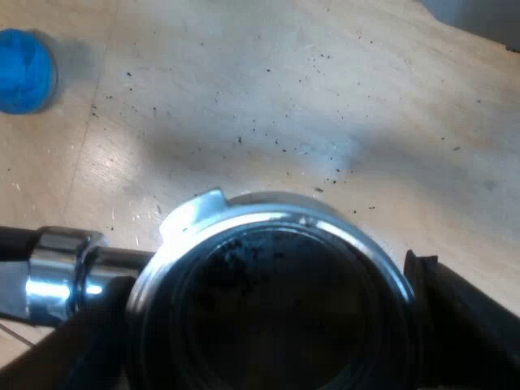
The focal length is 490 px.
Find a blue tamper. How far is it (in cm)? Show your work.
Pixel: (24, 71)
Endpoints: (28, 31), (28, 113)
Apparent size = 113 − 31 = 82 px
Real size ≈ 4.8 cm
Distance from the camera = focal length × real size ÷ apparent size = 490 × 4.8 ÷ 82 = 28.7 cm
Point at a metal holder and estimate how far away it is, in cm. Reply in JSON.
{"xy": [276, 300], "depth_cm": 12.0}
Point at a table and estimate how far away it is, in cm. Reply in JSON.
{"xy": [284, 97], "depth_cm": 26.7}
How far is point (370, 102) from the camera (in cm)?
25.6
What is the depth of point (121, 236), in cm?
30.2
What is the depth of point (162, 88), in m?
0.29
